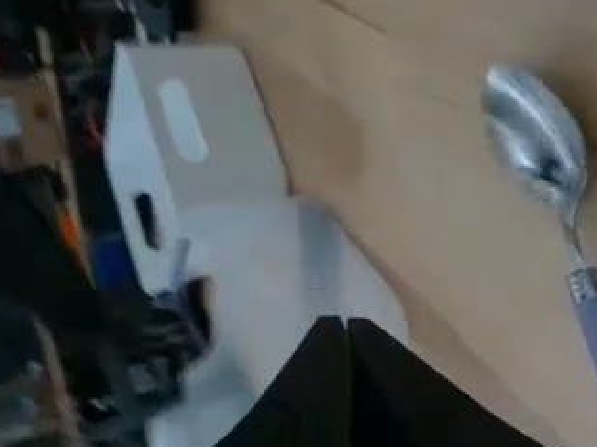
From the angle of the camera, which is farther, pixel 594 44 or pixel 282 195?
pixel 282 195

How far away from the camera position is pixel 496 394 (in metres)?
0.259

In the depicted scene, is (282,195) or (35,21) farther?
(35,21)

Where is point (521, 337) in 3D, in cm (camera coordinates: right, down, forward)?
(8.6, 4.4, 23.8)

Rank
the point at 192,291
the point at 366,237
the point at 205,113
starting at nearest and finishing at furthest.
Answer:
the point at 366,237, the point at 205,113, the point at 192,291

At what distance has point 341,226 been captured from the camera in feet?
1.148

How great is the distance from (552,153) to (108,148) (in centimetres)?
41.0

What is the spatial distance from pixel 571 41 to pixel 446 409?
0.158m

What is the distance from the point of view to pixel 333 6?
0.308 meters

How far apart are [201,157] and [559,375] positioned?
9.27 inches

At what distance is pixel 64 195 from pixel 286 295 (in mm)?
2365

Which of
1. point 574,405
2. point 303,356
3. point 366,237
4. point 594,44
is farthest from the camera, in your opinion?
point 366,237

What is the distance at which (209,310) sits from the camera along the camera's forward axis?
0.648 m

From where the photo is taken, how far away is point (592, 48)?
0.185 meters

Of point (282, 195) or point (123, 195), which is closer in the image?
point (282, 195)

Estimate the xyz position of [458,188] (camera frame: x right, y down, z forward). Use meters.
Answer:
(0.065, -0.014, 0.254)

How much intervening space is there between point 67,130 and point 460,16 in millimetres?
2442

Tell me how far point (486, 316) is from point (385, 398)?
7.58 inches

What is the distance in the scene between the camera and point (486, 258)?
9.73 inches

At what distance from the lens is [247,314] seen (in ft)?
1.747

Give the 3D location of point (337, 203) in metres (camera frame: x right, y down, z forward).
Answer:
(0.022, -0.011, 0.349)

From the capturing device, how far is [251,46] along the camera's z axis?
406mm

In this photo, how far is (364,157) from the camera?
313mm
